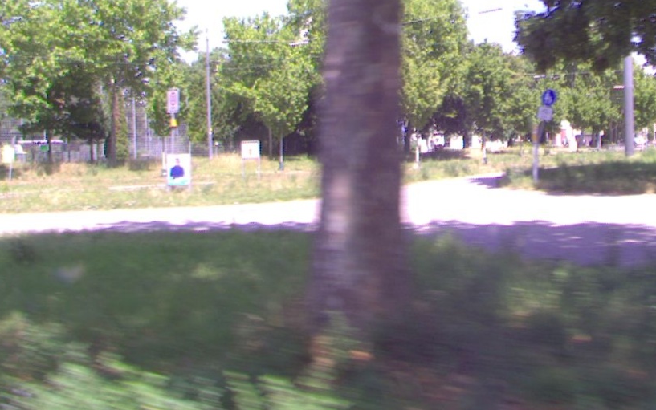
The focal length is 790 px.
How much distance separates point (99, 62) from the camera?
5100cm

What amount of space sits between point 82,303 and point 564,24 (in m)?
16.7

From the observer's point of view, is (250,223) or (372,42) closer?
(372,42)

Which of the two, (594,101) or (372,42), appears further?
(594,101)

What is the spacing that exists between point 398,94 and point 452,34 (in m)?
60.5

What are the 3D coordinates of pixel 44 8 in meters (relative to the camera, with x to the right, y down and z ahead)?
(-15.62, -10.73, 47.26)

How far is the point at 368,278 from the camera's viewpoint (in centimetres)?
480

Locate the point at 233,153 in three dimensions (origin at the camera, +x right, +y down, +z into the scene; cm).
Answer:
(-680, -375, 6088)

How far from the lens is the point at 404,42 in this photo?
4.95 metres

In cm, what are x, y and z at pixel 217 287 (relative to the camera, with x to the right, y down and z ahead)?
(-107, 80, 843)

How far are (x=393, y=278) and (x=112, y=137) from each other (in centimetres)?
6254

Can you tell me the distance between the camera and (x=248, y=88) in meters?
58.7

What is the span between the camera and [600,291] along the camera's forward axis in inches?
251

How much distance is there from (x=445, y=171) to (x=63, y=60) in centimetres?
2906

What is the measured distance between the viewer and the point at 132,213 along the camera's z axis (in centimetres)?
1925

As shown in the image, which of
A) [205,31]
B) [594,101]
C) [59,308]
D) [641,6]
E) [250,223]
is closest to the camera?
[59,308]

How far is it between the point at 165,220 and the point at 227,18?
1748 inches

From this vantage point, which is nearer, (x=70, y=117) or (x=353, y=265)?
(x=353, y=265)

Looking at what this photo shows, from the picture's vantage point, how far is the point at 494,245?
1237 centimetres

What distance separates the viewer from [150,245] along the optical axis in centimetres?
1260

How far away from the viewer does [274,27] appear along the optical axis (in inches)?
2352

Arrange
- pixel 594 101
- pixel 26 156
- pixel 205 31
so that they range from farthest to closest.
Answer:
pixel 594 101 → pixel 26 156 → pixel 205 31

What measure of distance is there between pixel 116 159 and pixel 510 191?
38.4 meters
